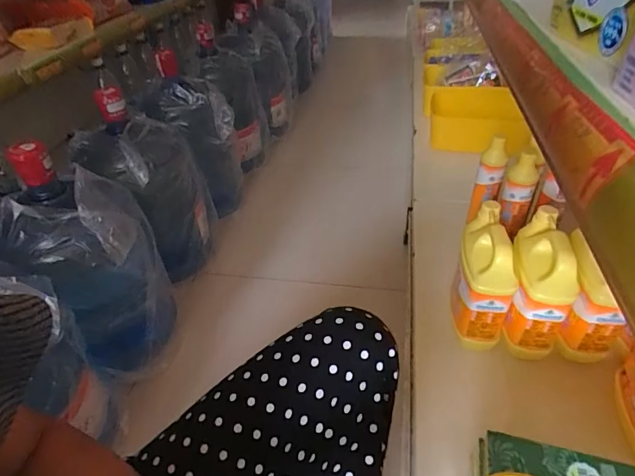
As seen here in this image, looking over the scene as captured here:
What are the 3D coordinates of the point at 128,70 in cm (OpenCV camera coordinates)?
(-62.1, -55.1, 135.4)

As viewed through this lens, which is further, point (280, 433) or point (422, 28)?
point (422, 28)

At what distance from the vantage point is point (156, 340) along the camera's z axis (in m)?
0.909

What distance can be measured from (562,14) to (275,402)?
0.388 m

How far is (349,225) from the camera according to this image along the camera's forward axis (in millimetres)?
1469

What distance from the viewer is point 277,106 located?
1595 mm

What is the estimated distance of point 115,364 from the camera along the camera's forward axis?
0.864m

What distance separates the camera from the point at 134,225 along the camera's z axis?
786mm

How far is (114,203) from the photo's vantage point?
777 millimetres

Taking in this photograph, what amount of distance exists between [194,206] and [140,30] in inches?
27.48

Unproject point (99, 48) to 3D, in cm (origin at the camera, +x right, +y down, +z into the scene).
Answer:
(-62.6, -54.6, 118.0)

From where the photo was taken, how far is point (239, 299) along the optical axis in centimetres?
110.3

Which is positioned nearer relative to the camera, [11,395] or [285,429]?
[11,395]

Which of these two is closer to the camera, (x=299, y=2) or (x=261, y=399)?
(x=261, y=399)

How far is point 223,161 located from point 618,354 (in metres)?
1.030

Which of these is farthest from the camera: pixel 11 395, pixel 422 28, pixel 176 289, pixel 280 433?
pixel 422 28

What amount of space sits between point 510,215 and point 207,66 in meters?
1.003

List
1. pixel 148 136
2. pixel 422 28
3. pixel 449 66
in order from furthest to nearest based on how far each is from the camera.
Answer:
pixel 422 28 > pixel 449 66 > pixel 148 136

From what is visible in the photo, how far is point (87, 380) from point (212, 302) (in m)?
0.421

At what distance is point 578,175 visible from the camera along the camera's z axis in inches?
8.25

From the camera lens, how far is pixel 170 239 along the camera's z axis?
104.2 cm

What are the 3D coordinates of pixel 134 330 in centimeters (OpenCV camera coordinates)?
(-37.7, 19.1, 84.9)

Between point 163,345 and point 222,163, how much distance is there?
0.555 metres
